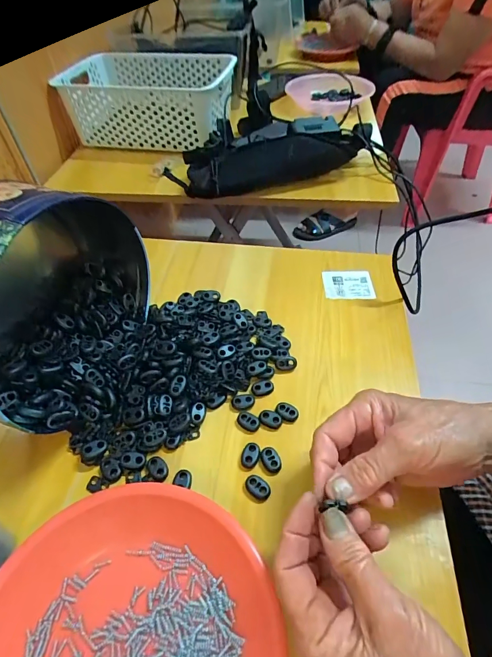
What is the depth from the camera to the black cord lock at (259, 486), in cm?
30.1
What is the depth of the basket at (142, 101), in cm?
76.4
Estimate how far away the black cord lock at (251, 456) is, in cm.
31.8
